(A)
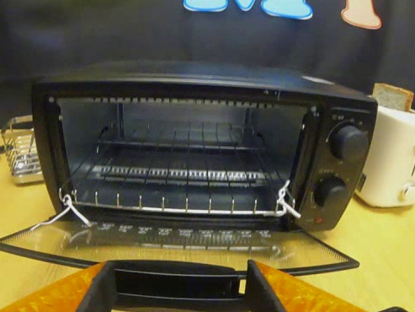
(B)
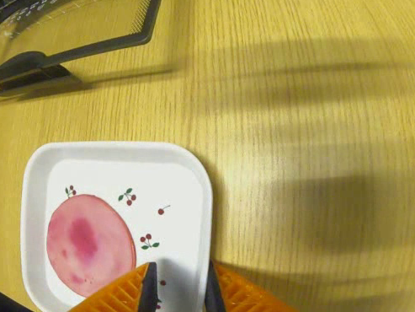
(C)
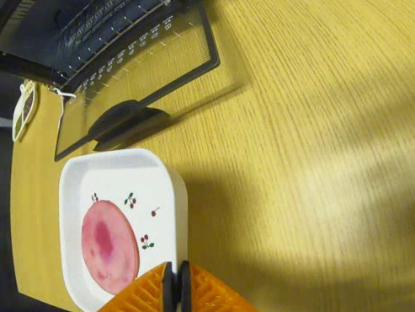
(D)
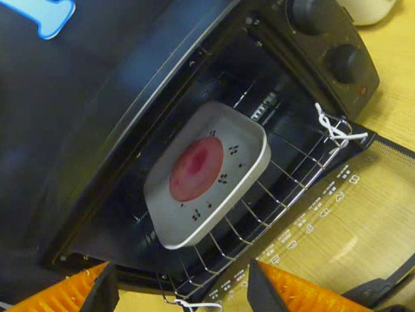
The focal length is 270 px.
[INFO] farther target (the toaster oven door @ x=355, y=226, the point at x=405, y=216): The toaster oven door @ x=355, y=226
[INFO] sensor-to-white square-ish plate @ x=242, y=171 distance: 22.1 cm
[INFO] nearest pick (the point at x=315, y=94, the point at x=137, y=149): The point at x=137, y=149
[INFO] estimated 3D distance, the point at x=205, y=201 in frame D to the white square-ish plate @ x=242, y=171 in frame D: 4.4 cm
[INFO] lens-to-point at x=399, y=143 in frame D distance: 20.4 cm
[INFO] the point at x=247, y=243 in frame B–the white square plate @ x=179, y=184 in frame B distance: 5.5 cm
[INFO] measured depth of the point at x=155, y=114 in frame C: 24.5 cm
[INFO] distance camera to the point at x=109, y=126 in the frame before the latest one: 25.7 cm
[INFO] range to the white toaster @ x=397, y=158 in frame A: 31.8 cm
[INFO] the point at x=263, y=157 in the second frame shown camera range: 14.5 cm
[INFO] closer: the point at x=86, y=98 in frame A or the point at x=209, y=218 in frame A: The point at x=86, y=98 in frame A
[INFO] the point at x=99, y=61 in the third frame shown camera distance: 33.6 cm
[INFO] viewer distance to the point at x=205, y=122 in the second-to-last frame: 24.4 cm
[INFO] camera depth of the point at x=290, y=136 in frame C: 19.5 cm
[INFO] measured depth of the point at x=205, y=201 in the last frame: 23.3 cm
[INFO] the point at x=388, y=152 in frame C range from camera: 15.1 cm
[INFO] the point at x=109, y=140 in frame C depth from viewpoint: 27.5 cm
